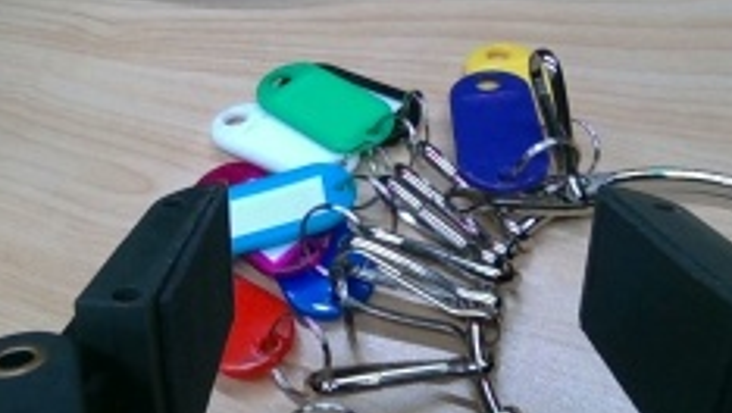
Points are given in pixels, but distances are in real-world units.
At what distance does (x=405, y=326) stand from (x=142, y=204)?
8.3 centimetres

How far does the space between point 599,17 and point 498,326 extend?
113 millimetres

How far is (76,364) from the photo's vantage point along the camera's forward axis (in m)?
0.066

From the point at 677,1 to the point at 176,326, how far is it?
0.191m

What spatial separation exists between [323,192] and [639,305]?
0.295 feet

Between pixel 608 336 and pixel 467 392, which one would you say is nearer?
pixel 608 336

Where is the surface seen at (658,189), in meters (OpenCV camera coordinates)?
(0.071, -0.004, 0.165)

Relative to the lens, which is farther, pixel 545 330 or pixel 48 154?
pixel 48 154

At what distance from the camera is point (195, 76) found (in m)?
0.217

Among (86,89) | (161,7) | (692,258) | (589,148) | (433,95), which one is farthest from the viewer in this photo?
(161,7)

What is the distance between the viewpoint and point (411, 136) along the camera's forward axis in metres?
0.176

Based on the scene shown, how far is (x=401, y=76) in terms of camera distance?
203 mm

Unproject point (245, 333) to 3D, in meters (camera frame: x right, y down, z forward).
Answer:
(-0.026, 0.028, 0.148)

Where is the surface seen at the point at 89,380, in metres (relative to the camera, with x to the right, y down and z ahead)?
(-0.029, 0.018, 0.070)

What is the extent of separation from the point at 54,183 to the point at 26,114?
37mm

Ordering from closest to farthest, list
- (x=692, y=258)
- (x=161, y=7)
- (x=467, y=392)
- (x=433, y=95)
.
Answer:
(x=692, y=258), (x=467, y=392), (x=433, y=95), (x=161, y=7)

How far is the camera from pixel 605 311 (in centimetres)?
9.6

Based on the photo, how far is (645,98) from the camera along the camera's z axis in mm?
184

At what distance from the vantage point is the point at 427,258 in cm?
15.0

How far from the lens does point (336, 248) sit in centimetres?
15.7

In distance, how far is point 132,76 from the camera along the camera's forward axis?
8.72 inches

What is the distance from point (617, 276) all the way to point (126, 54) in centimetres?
18.9

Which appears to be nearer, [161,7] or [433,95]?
[433,95]
